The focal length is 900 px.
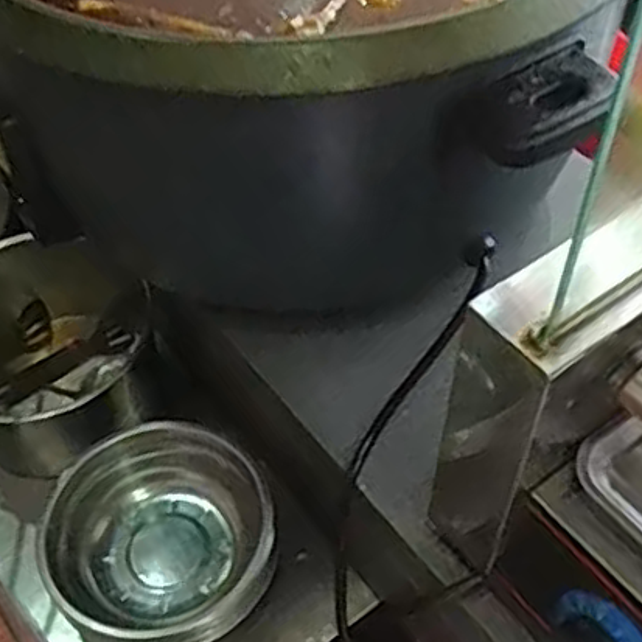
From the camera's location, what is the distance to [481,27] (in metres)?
0.455

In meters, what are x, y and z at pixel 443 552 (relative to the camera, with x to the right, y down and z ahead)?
(0.073, 0.140, 0.550)

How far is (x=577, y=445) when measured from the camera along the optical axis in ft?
1.510

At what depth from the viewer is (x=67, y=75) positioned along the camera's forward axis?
466 millimetres

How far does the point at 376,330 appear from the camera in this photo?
2.142ft

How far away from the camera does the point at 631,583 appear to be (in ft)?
1.442

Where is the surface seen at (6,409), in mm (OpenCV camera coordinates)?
(-228, 64, 643)

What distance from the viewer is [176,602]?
25.15 inches

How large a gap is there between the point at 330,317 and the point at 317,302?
2.1cm

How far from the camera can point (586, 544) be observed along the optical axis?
455mm

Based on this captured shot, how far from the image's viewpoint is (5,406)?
0.643m

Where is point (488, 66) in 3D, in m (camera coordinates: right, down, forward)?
(0.087, -0.134, 0.480)

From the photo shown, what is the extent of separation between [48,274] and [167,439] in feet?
0.729

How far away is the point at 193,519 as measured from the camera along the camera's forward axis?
67.1 cm
